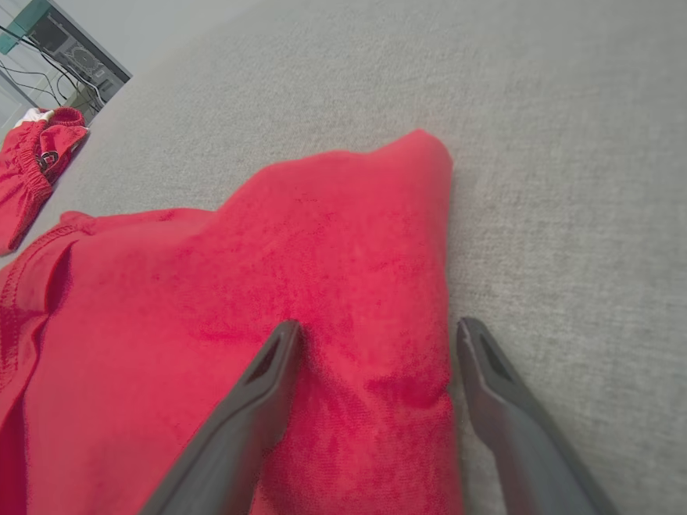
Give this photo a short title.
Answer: Gripper at the edge of red fabric
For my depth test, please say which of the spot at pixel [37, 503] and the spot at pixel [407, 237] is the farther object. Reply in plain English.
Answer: Comparing the spot at pixel [407, 237] and the spot at pixel [37, 503], the more distant object is the spot at pixel [37, 503].
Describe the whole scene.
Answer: Two dark gripper fingers reach in from the bottom edge, around the edge of a red piece of fabric lying on a grey surface. Another red cloth item with a bit of white lies at the left. In the top left corner there are loose cables and what looks like electronic equipment.
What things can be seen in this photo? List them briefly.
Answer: Red cloth items, gripper fingers, a grey surface, cables and electronic equipment
